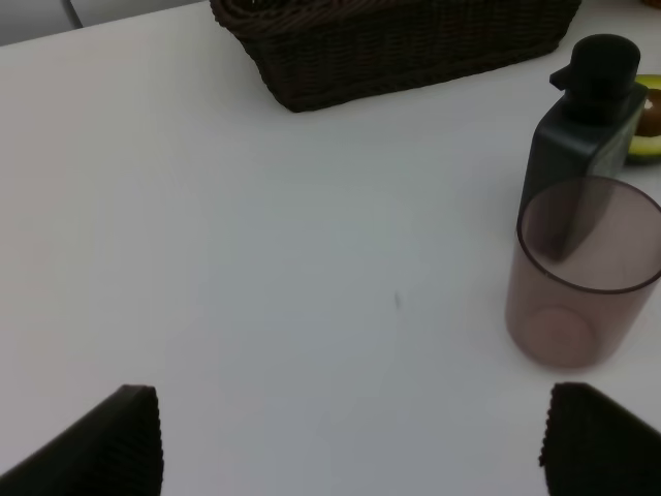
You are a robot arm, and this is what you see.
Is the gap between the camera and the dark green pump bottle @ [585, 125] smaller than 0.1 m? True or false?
False.
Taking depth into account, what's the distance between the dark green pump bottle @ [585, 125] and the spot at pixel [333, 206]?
Around 0.175 m.
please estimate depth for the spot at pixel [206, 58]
Around 0.554 m.
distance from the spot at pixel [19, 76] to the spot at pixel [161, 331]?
Around 0.306 m.
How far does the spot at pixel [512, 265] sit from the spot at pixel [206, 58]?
Around 0.348 m.
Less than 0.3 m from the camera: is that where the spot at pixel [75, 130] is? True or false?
False.
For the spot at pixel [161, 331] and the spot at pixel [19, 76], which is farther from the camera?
The spot at pixel [19, 76].
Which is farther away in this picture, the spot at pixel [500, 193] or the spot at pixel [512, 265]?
The spot at pixel [500, 193].
